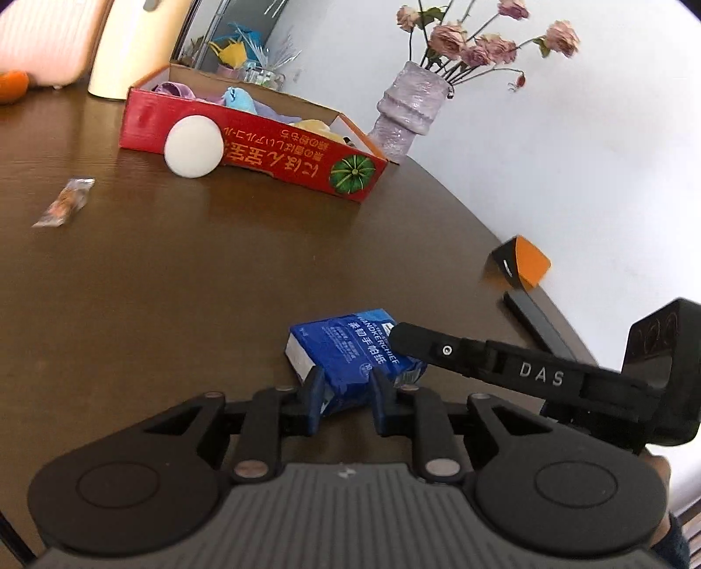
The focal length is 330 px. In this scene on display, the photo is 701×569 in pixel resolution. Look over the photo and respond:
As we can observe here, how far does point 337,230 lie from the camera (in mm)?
351

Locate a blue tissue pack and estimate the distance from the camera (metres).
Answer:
(350, 350), 0.171 metres

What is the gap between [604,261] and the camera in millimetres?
510

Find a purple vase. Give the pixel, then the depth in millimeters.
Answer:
[409, 111], 647 millimeters

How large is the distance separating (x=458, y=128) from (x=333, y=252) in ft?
2.360

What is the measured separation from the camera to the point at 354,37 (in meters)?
1.233

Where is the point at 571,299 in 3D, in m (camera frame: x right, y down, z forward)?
(0.467, 0.016, 0.574)

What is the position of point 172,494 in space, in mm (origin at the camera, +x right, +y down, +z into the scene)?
(-32, 37, 44)

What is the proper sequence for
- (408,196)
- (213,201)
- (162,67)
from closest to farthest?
(213,201), (162,67), (408,196)

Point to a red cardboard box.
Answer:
(285, 151)

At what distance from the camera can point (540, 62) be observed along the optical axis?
56.7cm

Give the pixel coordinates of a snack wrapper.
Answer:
(65, 203)

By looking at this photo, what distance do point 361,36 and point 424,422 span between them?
166.3cm

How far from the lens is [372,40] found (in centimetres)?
113.2

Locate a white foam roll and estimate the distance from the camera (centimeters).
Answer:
(192, 141), 26.4 centimeters

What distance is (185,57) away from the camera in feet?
9.230

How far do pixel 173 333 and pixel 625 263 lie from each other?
71.8 cm

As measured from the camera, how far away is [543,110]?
590mm

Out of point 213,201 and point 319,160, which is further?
point 319,160

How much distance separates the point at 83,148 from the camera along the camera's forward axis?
240 millimetres

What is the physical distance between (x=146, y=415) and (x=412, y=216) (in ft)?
1.531

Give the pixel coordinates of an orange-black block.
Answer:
[521,262]
